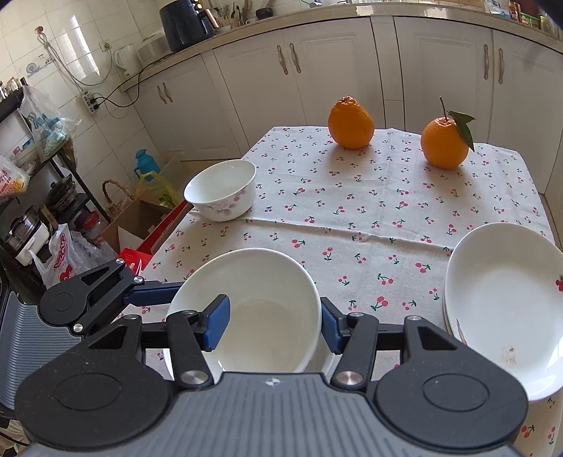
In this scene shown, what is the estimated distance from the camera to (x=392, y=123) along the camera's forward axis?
0.939 m

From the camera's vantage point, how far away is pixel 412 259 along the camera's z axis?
258 mm

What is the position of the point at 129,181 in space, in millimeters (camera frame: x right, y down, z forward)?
(-1005, -419, 1619)

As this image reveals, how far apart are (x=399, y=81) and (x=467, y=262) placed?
0.906 meters

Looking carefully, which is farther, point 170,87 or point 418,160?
point 170,87

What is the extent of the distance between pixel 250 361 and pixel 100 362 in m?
0.114

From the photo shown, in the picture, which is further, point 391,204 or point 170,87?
point 170,87

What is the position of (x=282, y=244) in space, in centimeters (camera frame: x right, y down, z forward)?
(1.3, 0.4, 32.7)

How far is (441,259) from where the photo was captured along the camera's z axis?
0.805 ft

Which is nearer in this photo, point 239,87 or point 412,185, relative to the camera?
point 412,185

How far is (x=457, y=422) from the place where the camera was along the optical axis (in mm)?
34

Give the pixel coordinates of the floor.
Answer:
(545, 206)

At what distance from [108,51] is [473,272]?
6.903 feet

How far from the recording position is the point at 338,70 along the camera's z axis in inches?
34.22

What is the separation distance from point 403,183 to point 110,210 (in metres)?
1.304

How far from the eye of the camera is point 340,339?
94 millimetres

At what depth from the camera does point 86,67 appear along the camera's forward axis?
1.082 metres

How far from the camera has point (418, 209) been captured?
0.995 ft
